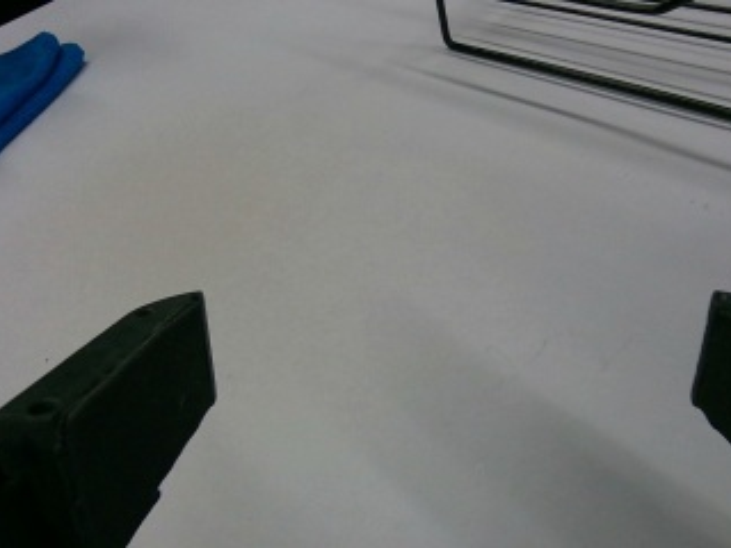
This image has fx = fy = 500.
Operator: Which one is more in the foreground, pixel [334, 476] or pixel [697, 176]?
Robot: pixel [334, 476]
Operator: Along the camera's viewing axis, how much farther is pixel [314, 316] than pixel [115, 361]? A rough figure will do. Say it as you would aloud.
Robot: eleven centimetres
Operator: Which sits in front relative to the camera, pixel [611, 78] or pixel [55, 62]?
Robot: pixel [611, 78]
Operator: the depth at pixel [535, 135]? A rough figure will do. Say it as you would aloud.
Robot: twenty-one centimetres
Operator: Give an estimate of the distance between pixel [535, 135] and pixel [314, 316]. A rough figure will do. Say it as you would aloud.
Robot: twelve centimetres
